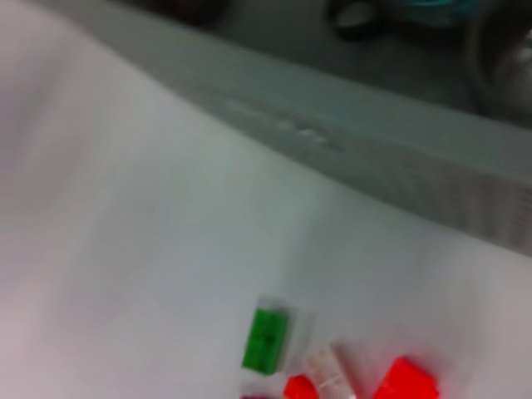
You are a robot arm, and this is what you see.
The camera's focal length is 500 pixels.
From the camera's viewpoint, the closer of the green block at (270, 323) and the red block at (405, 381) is the red block.
